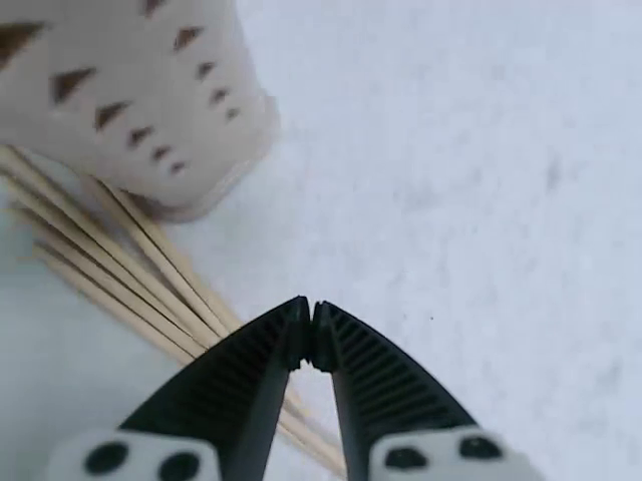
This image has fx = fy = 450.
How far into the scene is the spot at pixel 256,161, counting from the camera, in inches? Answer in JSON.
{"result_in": 8.1}
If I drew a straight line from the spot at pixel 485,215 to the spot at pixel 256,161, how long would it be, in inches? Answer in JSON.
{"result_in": 4.2}
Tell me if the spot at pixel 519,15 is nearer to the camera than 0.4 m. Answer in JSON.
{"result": true}
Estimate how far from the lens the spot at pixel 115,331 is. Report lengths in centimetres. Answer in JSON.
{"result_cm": 20.2}
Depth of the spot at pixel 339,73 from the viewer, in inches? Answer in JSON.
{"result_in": 8.2}
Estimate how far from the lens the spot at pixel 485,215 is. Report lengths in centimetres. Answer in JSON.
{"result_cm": 20.6}
